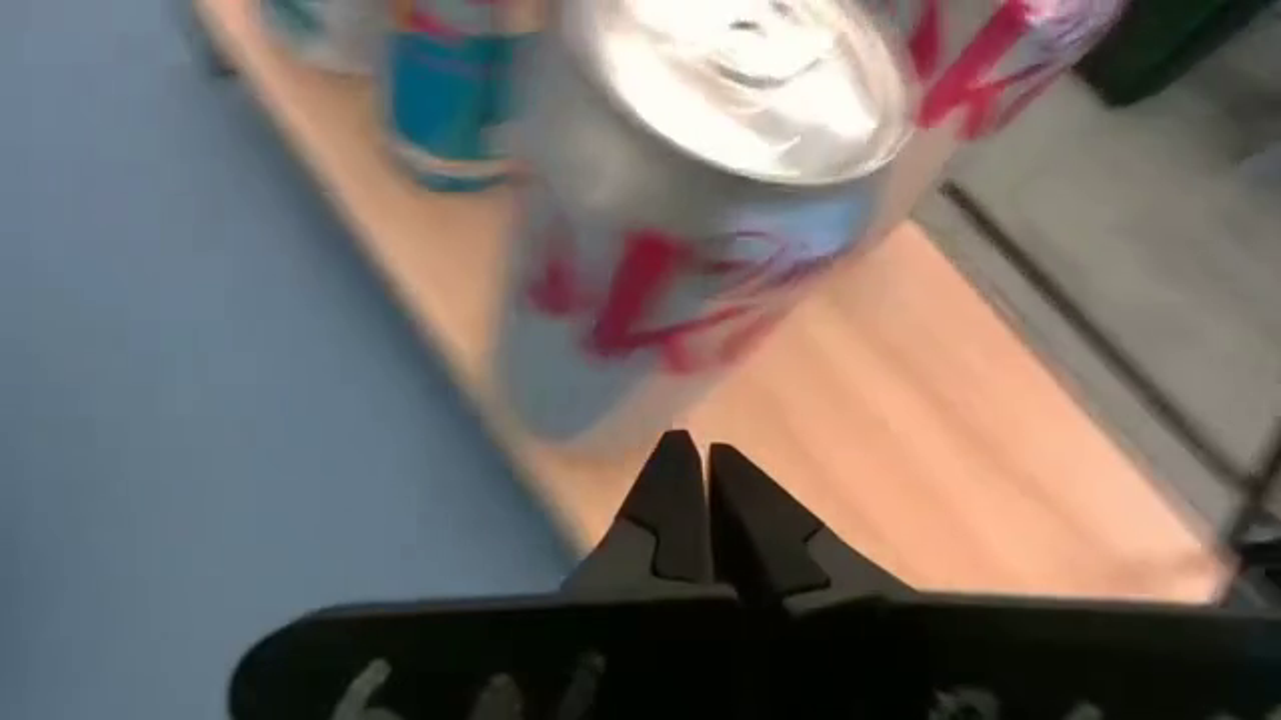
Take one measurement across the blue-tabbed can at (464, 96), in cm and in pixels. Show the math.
Actual size ≈ 3.4 cm
Edges: (387, 96), (511, 96)
Apparent size = 511 − 387 = 124 px
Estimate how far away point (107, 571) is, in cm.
18.7
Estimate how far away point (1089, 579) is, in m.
0.216
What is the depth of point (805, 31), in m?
0.101
